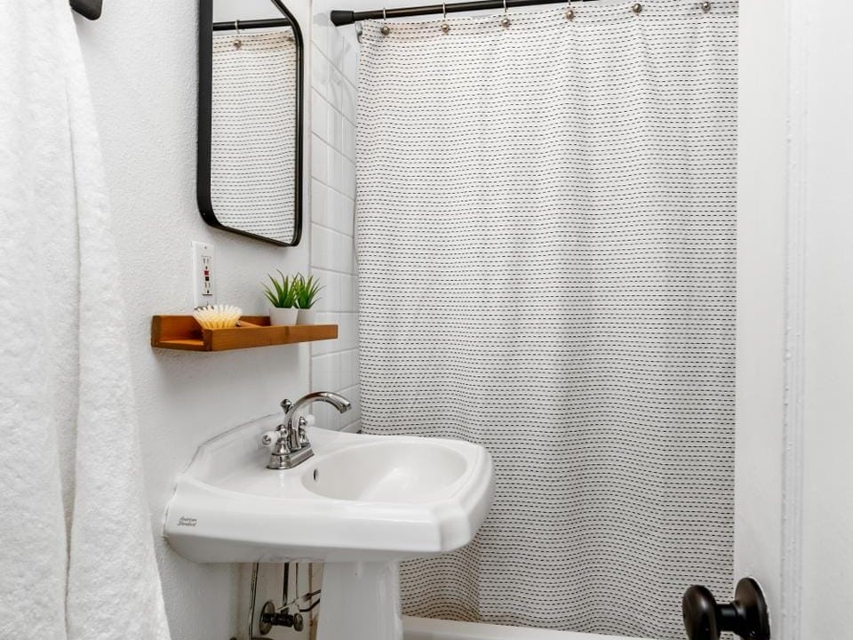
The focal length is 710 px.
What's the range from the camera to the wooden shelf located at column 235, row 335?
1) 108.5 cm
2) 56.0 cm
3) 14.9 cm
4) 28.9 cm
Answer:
1
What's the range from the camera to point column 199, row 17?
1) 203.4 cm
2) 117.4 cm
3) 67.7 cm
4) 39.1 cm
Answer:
2
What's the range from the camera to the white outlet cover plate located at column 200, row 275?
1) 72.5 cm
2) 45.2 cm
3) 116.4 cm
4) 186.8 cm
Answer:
3
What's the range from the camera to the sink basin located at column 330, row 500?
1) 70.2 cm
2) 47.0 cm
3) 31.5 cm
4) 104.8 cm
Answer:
4
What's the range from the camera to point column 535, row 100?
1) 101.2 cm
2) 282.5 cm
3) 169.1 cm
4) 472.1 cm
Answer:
3
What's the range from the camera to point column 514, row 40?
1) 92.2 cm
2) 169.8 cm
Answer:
2
